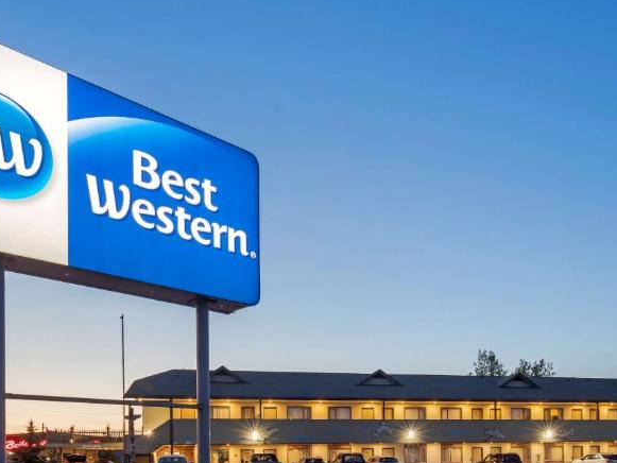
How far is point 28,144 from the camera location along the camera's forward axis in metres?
8.25

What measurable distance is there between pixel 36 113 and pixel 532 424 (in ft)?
175

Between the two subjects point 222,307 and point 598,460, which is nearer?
point 222,307

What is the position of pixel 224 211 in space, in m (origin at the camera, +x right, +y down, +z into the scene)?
(-1.13, -0.26, 10.80)

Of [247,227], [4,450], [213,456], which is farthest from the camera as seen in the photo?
[213,456]

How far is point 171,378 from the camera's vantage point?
2124 inches

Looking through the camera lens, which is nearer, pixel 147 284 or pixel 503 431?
pixel 147 284

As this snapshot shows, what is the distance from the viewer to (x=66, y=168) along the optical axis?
8620mm

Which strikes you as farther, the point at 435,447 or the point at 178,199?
the point at 435,447

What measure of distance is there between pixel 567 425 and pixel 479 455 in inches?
278

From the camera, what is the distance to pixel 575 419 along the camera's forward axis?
5828cm

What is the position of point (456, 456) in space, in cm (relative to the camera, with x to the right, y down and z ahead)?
(1051, 1601, 5510)

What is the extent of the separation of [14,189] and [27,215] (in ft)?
0.91

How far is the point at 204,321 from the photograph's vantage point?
1056 centimetres

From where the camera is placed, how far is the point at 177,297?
10.2 m

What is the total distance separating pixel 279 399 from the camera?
53534 mm

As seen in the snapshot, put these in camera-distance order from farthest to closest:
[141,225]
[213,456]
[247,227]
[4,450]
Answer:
[213,456], [247,227], [141,225], [4,450]

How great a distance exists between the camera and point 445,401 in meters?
57.4

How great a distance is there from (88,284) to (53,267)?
734 mm

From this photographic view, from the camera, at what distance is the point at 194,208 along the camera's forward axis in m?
10.3

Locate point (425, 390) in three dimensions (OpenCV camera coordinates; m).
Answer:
(8.76, 11.91, 58.31)

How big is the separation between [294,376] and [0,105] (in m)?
51.5

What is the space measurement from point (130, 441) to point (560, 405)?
32474 millimetres
